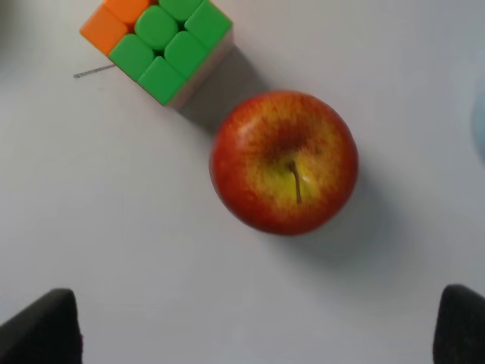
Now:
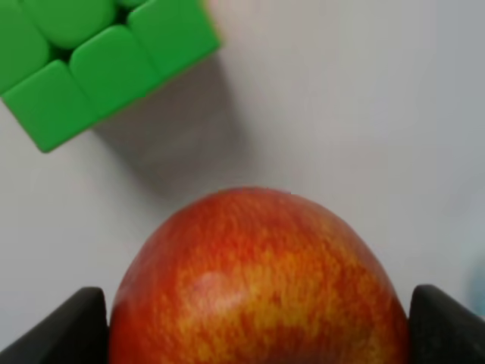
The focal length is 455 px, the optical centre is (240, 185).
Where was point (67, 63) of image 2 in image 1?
[163, 56]
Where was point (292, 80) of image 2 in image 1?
[287, 51]
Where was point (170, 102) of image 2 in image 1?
[219, 86]
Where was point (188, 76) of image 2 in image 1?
[225, 68]
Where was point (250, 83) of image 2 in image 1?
[262, 60]
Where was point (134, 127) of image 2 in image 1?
[202, 107]
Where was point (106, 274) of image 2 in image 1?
[209, 208]
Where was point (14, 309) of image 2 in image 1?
[160, 246]
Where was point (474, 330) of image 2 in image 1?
on the gripper
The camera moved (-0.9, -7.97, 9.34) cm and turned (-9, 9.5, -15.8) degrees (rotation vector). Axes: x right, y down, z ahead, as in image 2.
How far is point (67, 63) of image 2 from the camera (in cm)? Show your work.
Same point in image 1: (163, 56)
Lens distortion: small
Without the rotation = (163, 56) rotated by (9, -9.5, 15.8) degrees = (129, -61)
Shift in y = -61 - 63 = -124 px
Pixels from centre = -61 - 185 = -246 px
Depth = (focal length × move down - pixels from centre × move ahead) / shift = (455 × (-7.97) - (-246) × 9.34) / (-124) = (-3626.35 - (-2297.64)) / (-124) = -1328.71 / (-124) = 10.7 cm
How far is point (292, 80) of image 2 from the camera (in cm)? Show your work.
Same point in image 1: (287, 51)
Lens distortion: small
Without the rotation = (287, 51) rotated by (9, -9.5, 15.8) degrees = (259, -20)
Shift in y = -20 - 80 = -100 px
Pixels from centre = -20 - 185 = -205 px
Depth = (focal length × move down - pixels from centre × move ahead) / shift = (455 × (-7.97) - (-205) × 9.34) / (-100) = (-3626.35 - (-1914.7)) / (-100) = -1711.65 / (-100) = 17.1 cm
